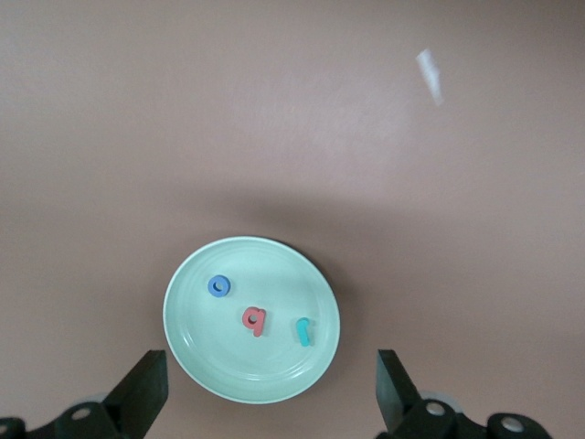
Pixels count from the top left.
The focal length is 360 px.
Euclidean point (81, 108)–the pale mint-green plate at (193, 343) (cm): 29.7
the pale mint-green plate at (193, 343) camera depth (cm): 41.9
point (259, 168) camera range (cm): 38.7
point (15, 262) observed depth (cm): 43.7
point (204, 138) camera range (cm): 38.6
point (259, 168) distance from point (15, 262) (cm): 33.2
